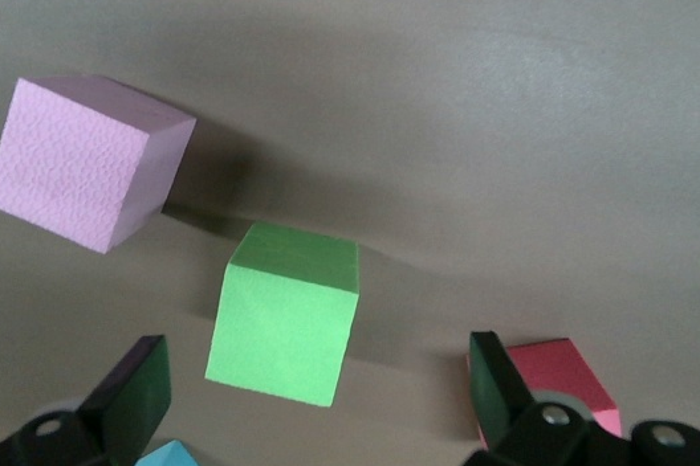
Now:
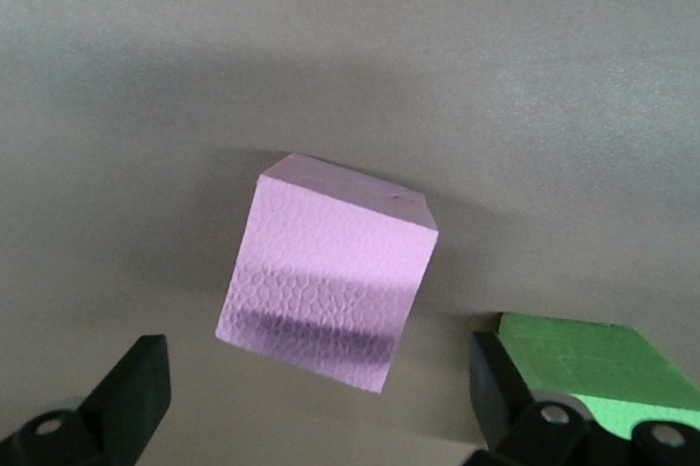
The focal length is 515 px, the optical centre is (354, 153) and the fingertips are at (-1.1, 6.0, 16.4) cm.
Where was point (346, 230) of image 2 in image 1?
[81, 127]
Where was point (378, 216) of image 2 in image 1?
[104, 118]
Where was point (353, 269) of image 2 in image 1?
[85, 157]
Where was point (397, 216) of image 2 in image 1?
[122, 120]
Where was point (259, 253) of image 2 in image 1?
[16, 138]
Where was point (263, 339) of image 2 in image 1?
[18, 205]
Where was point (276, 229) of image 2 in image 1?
[29, 121]
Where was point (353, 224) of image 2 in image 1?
[86, 122]
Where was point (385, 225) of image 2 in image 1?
[109, 125]
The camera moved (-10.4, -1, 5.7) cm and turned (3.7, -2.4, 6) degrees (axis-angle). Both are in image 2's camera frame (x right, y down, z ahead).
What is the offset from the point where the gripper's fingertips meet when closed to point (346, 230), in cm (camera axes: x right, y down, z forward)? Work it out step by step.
Match in image 1: (81, 127)
Lens distortion: small
Corrected for the turn = (81, 127) rotated by (-3.7, 2.4, -6) degrees = (108, 187)
Parallax in x = 108 - 346 = -238 px
Pixels from centre = 108 - 354 = -246 px
Depth = (focal length * move right - pixels from centre * move ahead) / parallax = (515 * (-10.4) - (-246) * 5.7) / (-238) = (-5356 - (-1402.2)) / (-238) = -3953.8 / (-238) = 16.6 cm
Right of the camera = (x - centre x) * depth / focal length = (346 - 354) * 16.6 / 515 = -0.3 cm
Down from the camera = (y - centre y) * depth / focal length = (230 - 153) * 16.6 / 515 = 2.5 cm
From the fingertips = (right, down, depth) - fingertips = (-0.3, 2.5, 16.6) - (-1.1, 6.0, 16.4) = (0.8, -3.5, 0.2) cm
Between the fingers? no
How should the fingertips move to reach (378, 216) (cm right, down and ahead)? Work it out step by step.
Match in image 1: (104, 118)
Lens distortion: small
Corrected for the turn = (104, 118) rotated by (-3.7, 2.4, -6) degrees = (130, 176)
Parallax in x = 130 - 378 = -248 px
Pixels from centre = 130 - 354 = -224 px
Depth = (focal length * move right - pixels from centre * move ahead) / parallax = (515 * (-10.4) - (-224) * 5.7) / (-248) = (-5356 - (-1276.8)) / (-248) = -4079.2 / (-248) = 16.4 cm
Right of the camera = (x - centre x) * depth / focal length = (378 - 354) * 16.4 / 515 = 0.8 cm
Down from the camera = (y - centre y) * depth / focal length = (216 - 153) * 16.4 / 515 = 2.0 cm
From the fingertips = (right, down, depth) - fingertips = (0.8, 2.0, 16.4) - (-1.1, 6.0, 16.4) = (1.9, -4.0, 0.0) cm
Between the fingers? no
